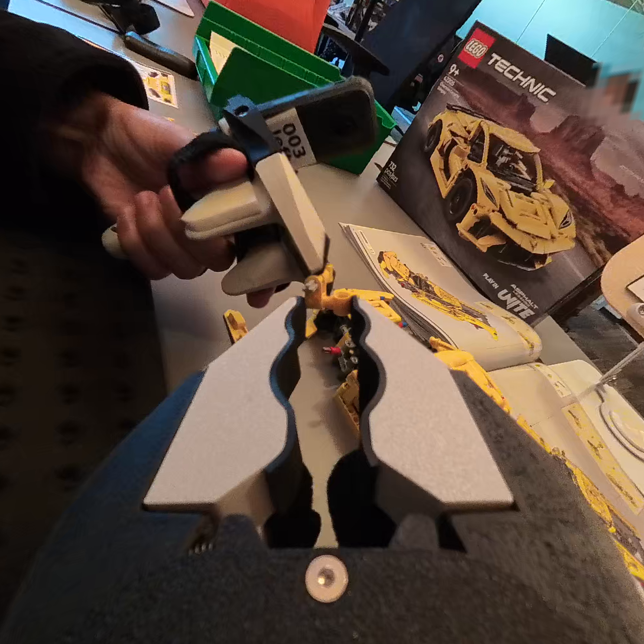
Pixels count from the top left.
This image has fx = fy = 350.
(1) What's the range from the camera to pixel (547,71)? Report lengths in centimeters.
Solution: Roughly 47.0 centimeters.
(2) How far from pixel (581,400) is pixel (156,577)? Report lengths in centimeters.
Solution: Roughly 55.4 centimeters.
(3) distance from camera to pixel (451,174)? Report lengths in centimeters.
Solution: Roughly 56.8 centimeters.
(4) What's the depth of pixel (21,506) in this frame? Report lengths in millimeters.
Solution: Roughly 139 millimeters.
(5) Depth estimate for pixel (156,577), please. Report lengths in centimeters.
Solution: Roughly 4.9 centimeters.
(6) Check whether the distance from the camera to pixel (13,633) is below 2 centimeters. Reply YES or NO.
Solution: NO.
